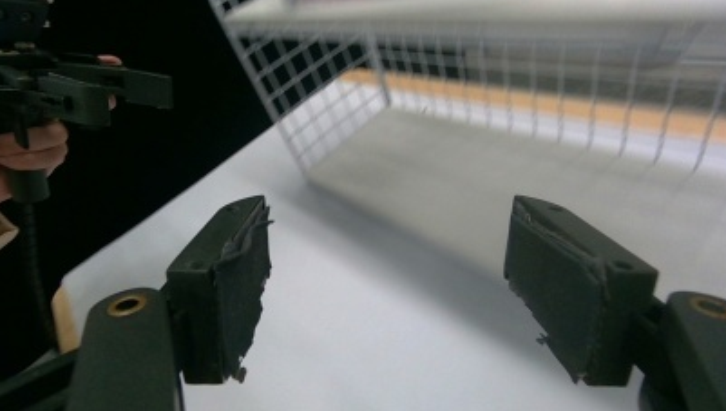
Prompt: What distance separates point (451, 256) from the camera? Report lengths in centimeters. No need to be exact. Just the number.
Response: 32

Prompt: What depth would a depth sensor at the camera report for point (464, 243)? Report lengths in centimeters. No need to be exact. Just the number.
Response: 32

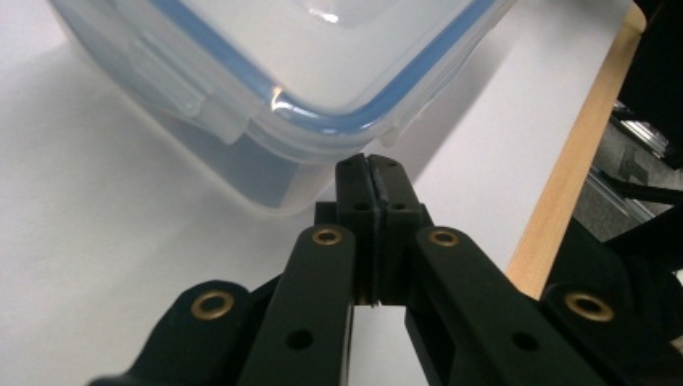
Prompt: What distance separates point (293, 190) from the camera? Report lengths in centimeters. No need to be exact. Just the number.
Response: 12

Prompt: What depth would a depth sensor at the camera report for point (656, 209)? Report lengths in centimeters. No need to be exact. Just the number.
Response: 119

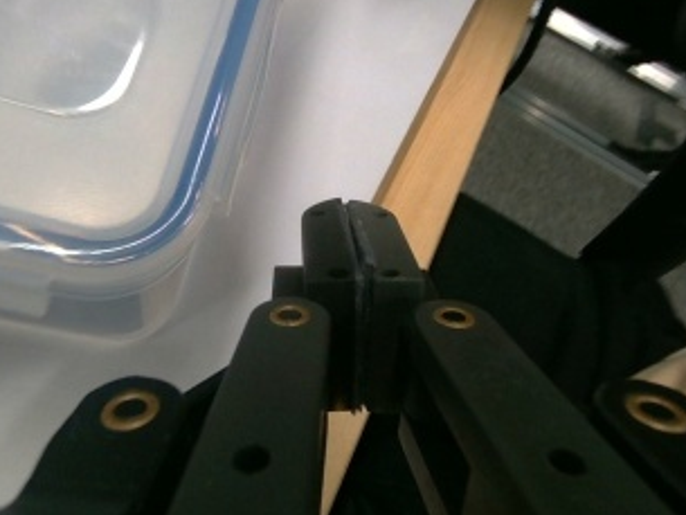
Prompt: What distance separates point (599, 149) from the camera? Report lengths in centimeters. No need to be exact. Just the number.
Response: 118

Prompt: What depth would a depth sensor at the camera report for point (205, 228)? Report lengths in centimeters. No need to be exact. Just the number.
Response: 16

